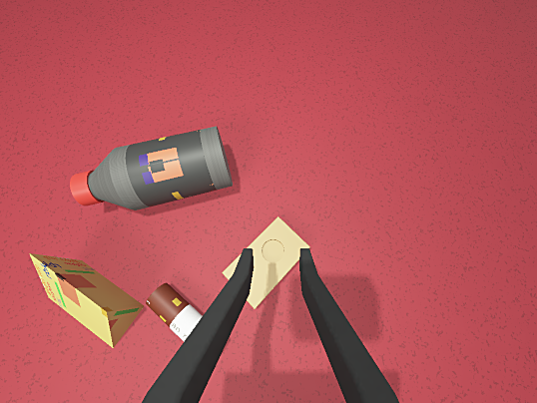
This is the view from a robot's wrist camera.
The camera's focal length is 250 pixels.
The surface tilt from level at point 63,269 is 90°.
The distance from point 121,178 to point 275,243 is 6 inches.
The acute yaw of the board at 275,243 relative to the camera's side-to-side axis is 45°.
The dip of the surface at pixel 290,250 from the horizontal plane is 0°.
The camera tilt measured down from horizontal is 72°.
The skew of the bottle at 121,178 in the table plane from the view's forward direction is 76°.
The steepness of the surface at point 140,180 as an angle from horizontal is 36°.
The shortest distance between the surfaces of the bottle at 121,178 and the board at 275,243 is 2 inches.
